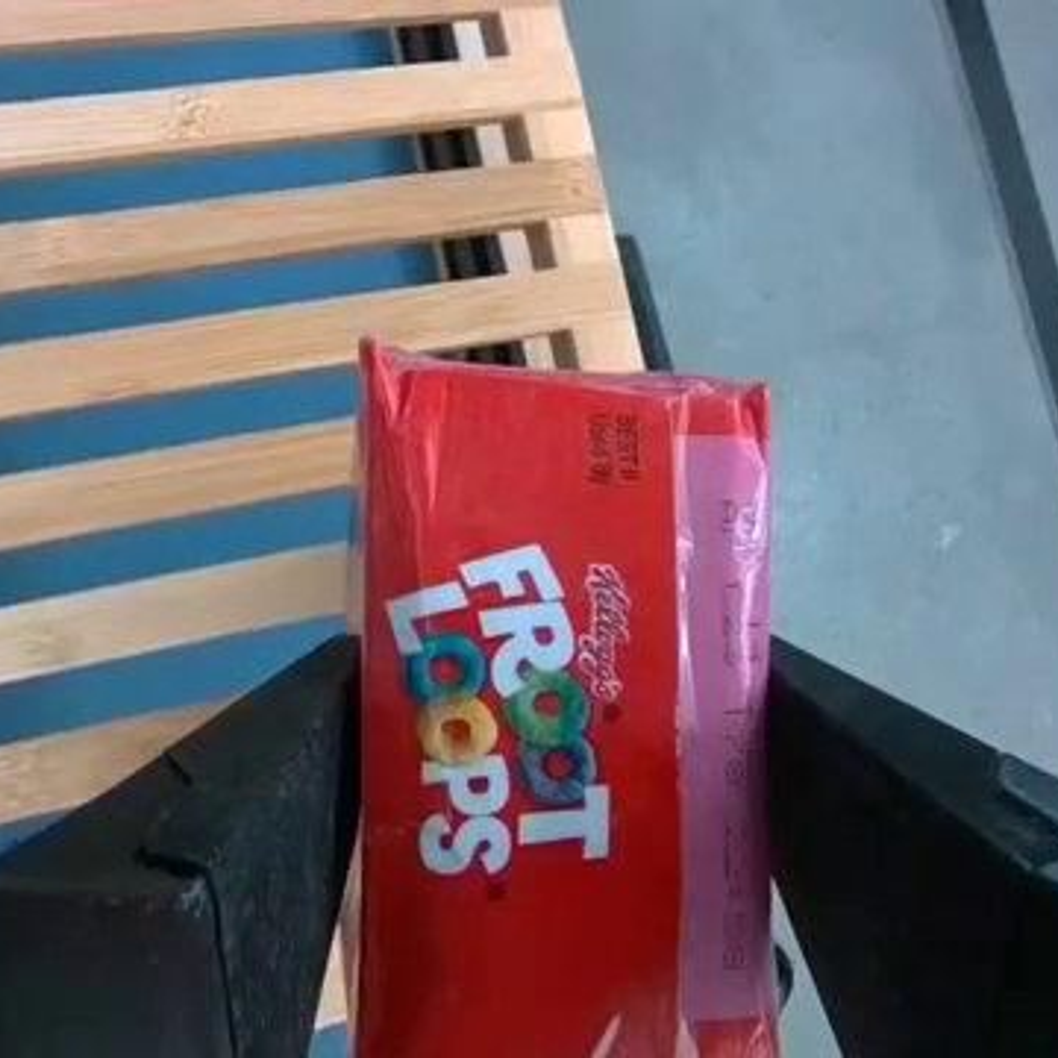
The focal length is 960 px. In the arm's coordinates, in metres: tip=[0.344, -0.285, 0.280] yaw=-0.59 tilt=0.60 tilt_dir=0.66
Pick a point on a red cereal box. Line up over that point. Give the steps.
Red cereal box: pixel (562, 853)
Spot straight below the gripper: (572, 684)
Error right in the image ≈ -0.007 m
Error up in the image ≈ -0.016 m
Image right, in the arm's axes = (cos(yaw), sin(yaw)) = (cos(-0.59), sin(-0.59)) = (0.831, -0.556)
Image up, in the arm's axes = (-sin(yaw), cos(yaw)) = (0.556, 0.831)
Move = error right × image right + error up × image up = -0.007 × (0.831, -0.556) + (-0.016) × (0.556, 0.831) = (-0.015, -0.009) m
New position = tip + move = (0.344, -0.285) + (-0.015, -0.009) = (0.329, -0.294) m
Distance to move = √((-0.015)² + (-0.009)²) = 0.017 m
Lined up already (within 0.02 m)? 0.017 < 0.02, so yes
